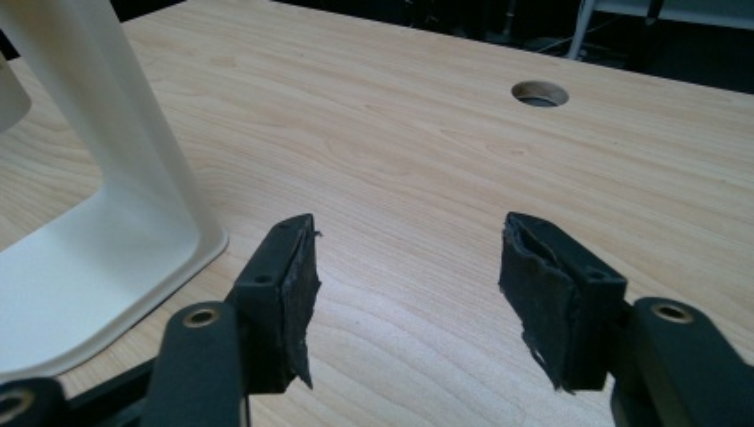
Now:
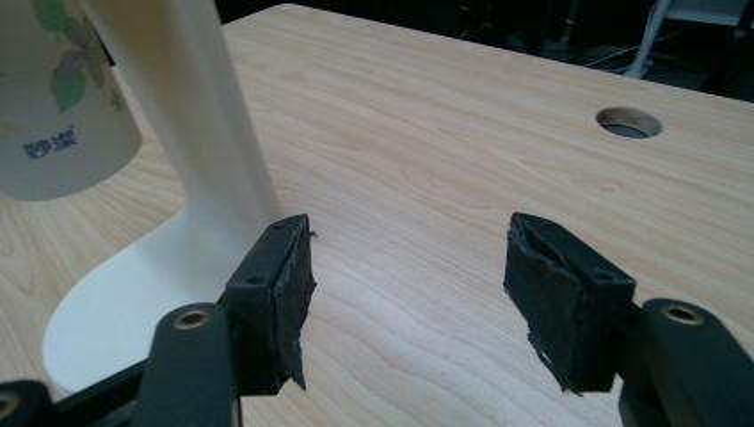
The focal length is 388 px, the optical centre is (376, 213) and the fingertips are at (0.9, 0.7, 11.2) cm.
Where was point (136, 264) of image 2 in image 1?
[47, 246]
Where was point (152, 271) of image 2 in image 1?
[65, 251]
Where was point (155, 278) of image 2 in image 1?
[69, 258]
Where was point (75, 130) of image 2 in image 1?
out of view
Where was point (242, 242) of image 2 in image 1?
[165, 221]
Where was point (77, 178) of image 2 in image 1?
out of view
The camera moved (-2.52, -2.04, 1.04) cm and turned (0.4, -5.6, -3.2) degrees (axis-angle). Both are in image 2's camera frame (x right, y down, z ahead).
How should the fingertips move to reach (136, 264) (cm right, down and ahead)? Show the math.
In image 1: (47, 246)
Lens distortion: small
Corrected for the turn = (47, 246) rotated by (-0.4, 5.6, 3.2) degrees = (106, 230)
Shift in y = 230 - 264 = -34 px
Pixels from centre = 230 - 213 = 17 px
Depth = (focal length × move down - pixels from centre × move ahead) / shift = (388 × (-2.04) - 17 × 1.04) / (-34) = (-791.52 - 17.68) / (-34) = -809.2 / (-34) = 23.8 cm
Right of the camera ≈ -14.9 cm
Down from the camera ≈ 3.2 cm
From the fingertips = (right, down, depth) - fingertips = (-14.9, 3.2, 23.8) - (0.9, 0.7, 11.2) = (-15.8, 2.5, 12.6) cm
Between the fingers? no
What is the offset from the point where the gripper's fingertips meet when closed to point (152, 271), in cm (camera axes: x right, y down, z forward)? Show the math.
In image 1: (65, 251)
Lens distortion: small
Corrected for the turn = (65, 251) rotated by (-0.4, 5.6, 3.2) degrees = (121, 236)
Shift in y = 236 - 271 = -35 px
Pixels from centre = 236 - 213 = 23 px
Depth = (focal length × move down - pixels from centre × move ahead) / shift = (388 × (-2.04) - 23 × 1.04) / (-35) = (-791.52 - 23.92) / (-35) = -815.44 / (-35) = 23.3 cm
Right of the camera = (x - centre x) × depth / focal length = (152 - 376) × 23.3 / 388 = -13.5 cm
Down from the camera = (y - centre y) × depth / focal length = (271 - 213) × 23.3 / 388 = 3.5 cm
From the fingertips = (right, down, depth) - fingertips = (-13.5, 3.5, 23.3) - (0.9, 0.7, 11.2) = (-14.4, 2.8, 12.1) cm
Between the fingers? no
